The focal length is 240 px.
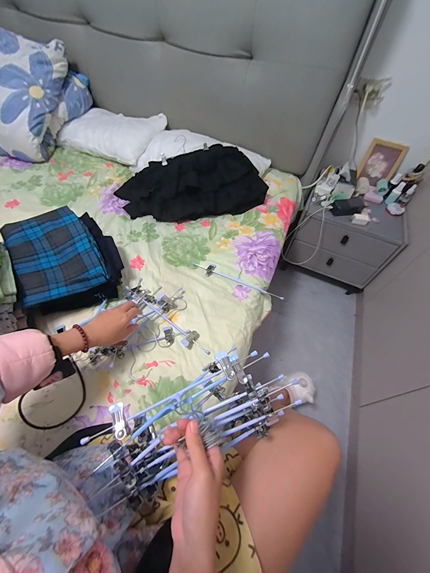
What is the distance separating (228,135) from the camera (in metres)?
1.087

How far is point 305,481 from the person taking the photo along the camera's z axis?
360 millimetres

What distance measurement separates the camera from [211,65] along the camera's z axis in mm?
914

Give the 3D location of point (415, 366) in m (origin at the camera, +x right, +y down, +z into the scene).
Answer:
(0.600, 0.241, 0.722)

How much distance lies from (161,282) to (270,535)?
23.04 inches

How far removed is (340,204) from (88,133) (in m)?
1.128

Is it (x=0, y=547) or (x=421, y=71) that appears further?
(x=421, y=71)

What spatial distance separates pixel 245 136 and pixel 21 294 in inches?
40.87

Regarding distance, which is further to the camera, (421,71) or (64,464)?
(421,71)

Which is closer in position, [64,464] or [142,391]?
[64,464]

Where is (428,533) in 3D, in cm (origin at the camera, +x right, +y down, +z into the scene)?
(49.8, 57.5, 56.2)

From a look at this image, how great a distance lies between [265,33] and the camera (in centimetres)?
80.9

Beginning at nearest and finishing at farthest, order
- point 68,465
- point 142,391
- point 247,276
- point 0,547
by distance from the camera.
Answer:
point 0,547
point 68,465
point 142,391
point 247,276

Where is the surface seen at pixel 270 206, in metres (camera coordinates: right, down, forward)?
(0.221, -0.320, 0.959)

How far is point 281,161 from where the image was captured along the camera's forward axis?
109.0 cm

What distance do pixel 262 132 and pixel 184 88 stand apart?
0.361 m

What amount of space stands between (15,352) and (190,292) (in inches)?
16.77

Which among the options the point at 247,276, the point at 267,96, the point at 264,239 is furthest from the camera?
the point at 267,96

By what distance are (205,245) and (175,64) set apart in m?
0.738

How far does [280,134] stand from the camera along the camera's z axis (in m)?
1.032

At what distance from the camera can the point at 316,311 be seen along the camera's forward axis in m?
1.215

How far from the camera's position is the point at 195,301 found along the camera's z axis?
0.695 metres

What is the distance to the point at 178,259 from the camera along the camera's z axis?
79.6 cm
